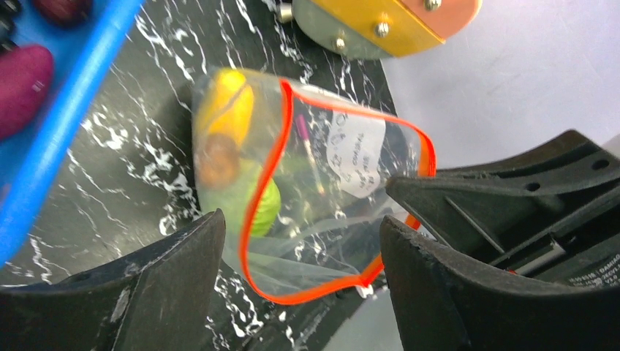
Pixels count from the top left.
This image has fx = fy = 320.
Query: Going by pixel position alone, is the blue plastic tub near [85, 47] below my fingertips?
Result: no
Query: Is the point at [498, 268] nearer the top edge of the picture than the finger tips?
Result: no
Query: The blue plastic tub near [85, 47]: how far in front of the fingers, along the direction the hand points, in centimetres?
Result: 12.7
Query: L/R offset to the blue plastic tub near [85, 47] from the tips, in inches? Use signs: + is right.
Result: -6.0
